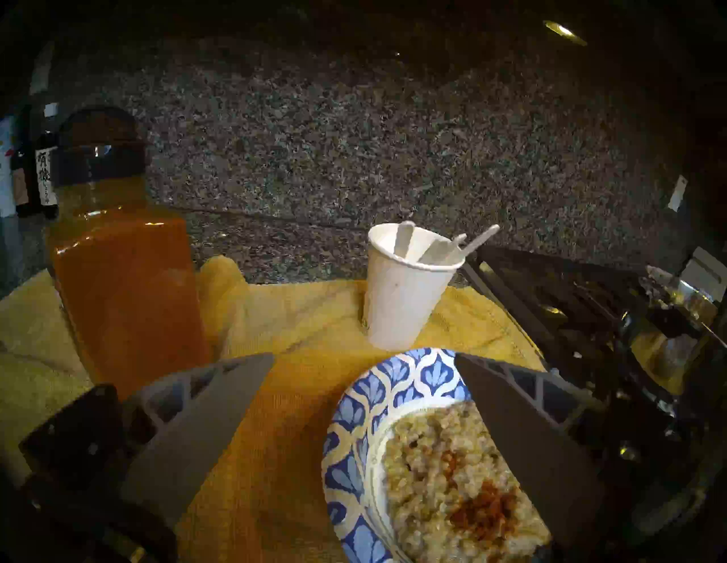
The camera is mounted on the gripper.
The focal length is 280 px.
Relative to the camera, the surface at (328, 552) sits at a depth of 0.125 meters.
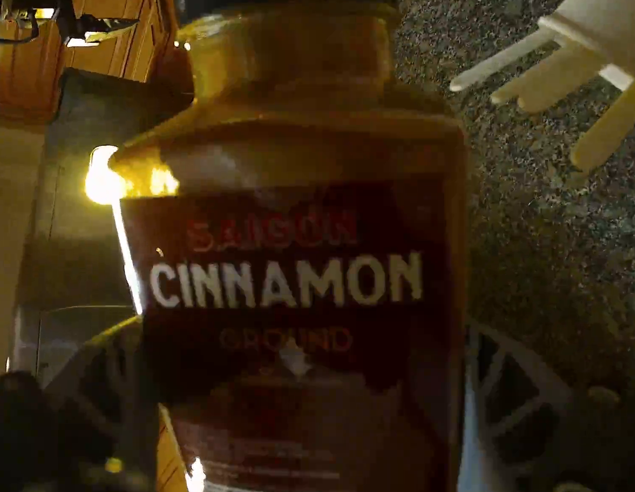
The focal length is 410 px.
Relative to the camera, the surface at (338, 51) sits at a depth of 0.082 meters.
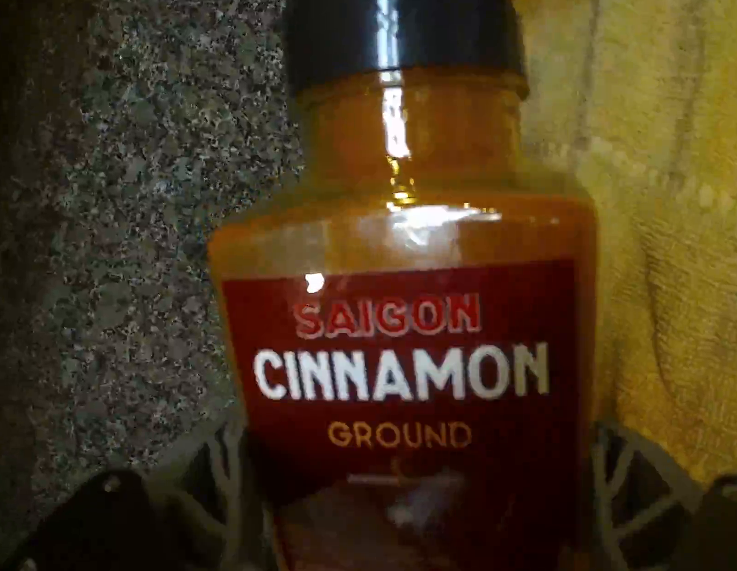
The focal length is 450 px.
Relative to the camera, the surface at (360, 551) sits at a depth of 0.092 meters.
